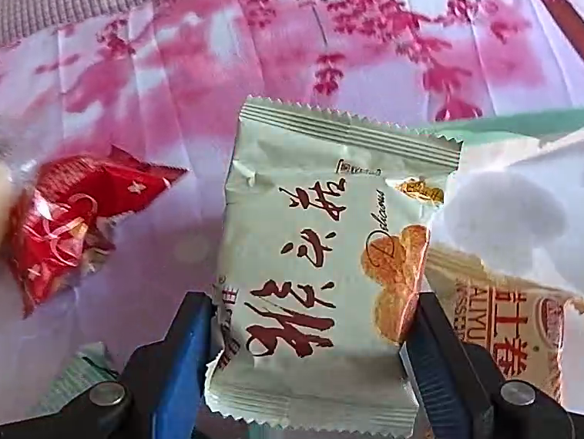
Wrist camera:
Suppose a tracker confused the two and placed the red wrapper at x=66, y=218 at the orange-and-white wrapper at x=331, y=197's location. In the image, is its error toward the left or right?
right

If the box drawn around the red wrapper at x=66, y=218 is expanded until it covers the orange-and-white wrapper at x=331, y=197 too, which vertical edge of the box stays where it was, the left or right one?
left

